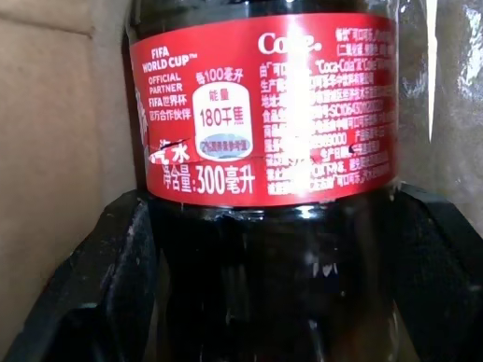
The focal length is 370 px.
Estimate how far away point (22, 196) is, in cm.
7.4
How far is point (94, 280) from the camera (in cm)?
6.2
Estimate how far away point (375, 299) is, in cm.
8.2
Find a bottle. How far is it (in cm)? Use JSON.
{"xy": [262, 69], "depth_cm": 6.8}
